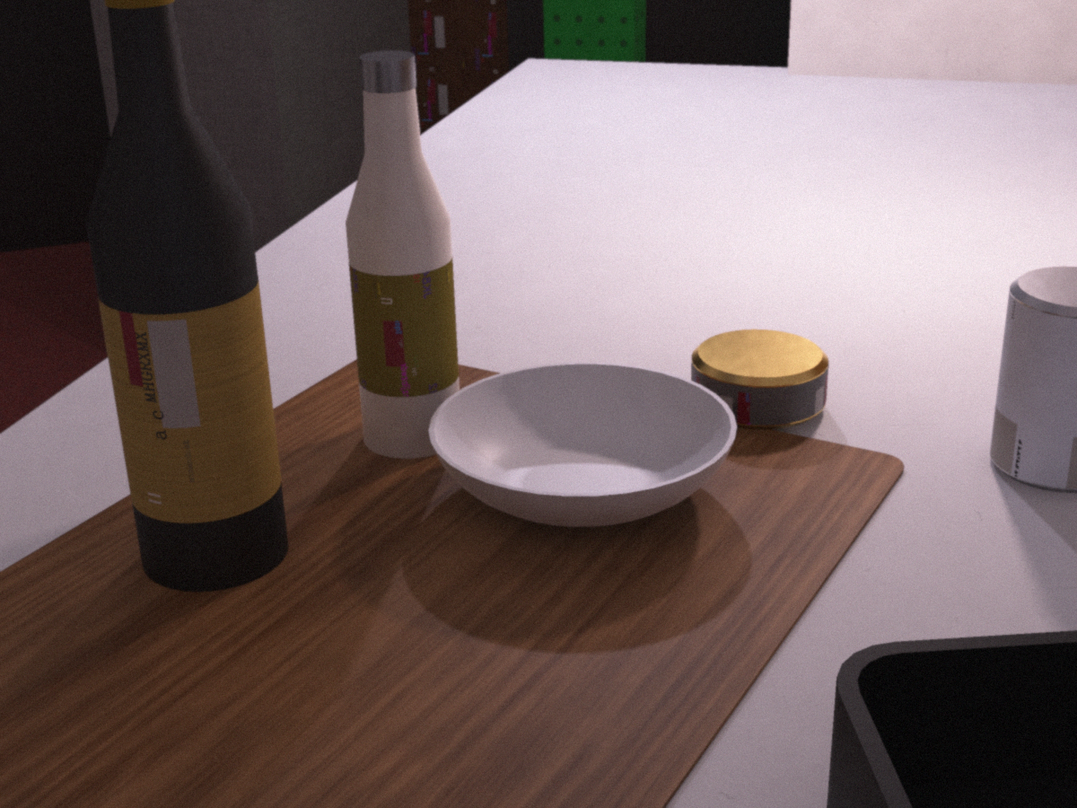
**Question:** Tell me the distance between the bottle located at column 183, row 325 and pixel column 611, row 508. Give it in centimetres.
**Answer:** 23

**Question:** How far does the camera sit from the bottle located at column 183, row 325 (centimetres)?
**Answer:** 67

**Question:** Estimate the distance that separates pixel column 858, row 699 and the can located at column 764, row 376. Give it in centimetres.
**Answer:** 36

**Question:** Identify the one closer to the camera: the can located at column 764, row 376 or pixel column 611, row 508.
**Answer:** pixel column 611, row 508

